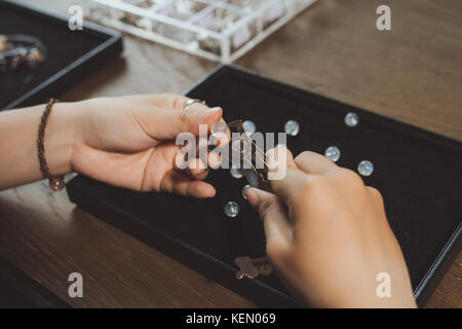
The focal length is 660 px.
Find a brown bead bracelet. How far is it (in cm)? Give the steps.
Location: (41, 151)
Edges: (48, 101), (53, 190)
Apparent size = √((53 − 48)² + (190 − 101)²) = 89 px
Real size ≈ 6.0 cm
Depth = focal length × real size / apparent size = 660 × 6.0 / 89 = 44.5 cm
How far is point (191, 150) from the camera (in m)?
0.431
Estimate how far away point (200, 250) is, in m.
0.398
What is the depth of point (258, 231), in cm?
40.9
